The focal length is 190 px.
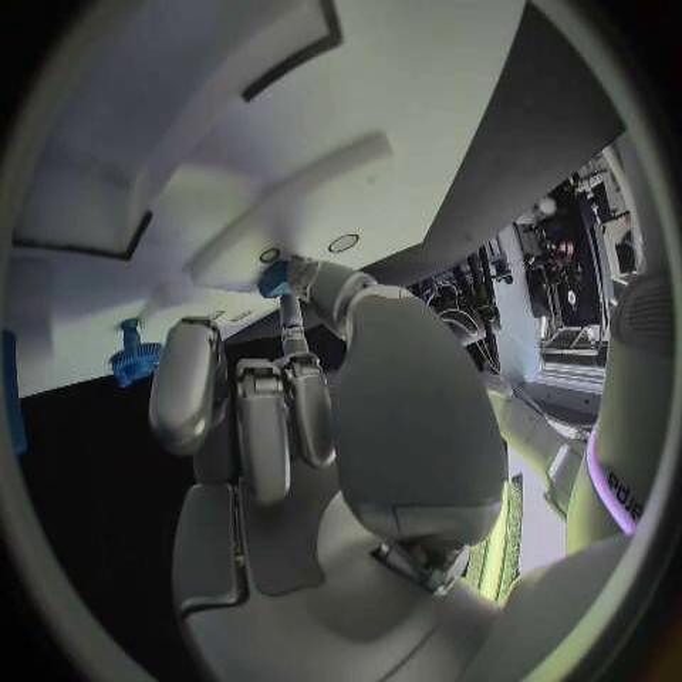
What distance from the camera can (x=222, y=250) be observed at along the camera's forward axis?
0.077m

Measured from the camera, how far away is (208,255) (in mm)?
78

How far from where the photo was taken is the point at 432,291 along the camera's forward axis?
124.0cm

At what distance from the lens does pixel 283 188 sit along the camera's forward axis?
66mm

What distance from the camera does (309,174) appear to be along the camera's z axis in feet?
0.209
